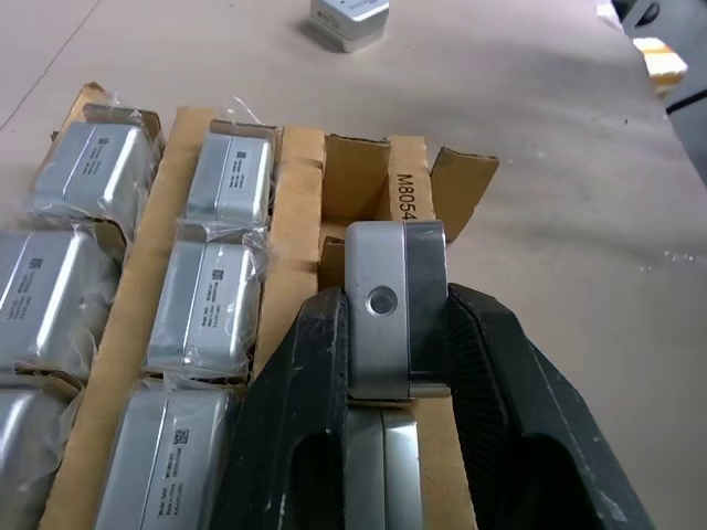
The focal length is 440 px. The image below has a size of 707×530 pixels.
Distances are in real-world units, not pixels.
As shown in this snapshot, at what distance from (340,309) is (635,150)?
0.270 metres

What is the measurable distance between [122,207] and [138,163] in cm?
2.0

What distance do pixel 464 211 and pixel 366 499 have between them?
0.434 ft

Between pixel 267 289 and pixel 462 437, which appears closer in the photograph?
pixel 462 437

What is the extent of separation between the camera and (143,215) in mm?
143

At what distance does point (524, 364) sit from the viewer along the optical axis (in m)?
0.067

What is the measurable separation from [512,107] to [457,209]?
0.411 ft

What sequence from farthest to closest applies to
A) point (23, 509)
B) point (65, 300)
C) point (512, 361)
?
point (65, 300) → point (23, 509) → point (512, 361)

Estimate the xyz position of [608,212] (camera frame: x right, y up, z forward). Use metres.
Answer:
(0.137, 0.029, 0.239)

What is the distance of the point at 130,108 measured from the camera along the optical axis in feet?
0.518

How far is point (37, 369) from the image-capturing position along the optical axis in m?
0.105

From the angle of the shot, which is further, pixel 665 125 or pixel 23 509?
pixel 665 125

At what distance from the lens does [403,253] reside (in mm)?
101

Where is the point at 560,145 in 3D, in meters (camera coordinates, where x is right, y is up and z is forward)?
(0.122, 0.073, 0.264)

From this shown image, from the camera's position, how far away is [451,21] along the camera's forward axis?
0.321 metres

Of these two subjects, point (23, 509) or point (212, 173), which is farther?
point (212, 173)

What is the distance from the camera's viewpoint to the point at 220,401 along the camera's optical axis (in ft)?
0.347

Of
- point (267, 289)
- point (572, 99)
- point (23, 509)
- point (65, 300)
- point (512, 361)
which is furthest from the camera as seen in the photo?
point (572, 99)

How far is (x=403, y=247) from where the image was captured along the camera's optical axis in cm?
10.1

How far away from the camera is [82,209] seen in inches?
5.17

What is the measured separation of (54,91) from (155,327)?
0.582 ft

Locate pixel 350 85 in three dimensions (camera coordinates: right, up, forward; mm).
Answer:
(-4, 108, 262)
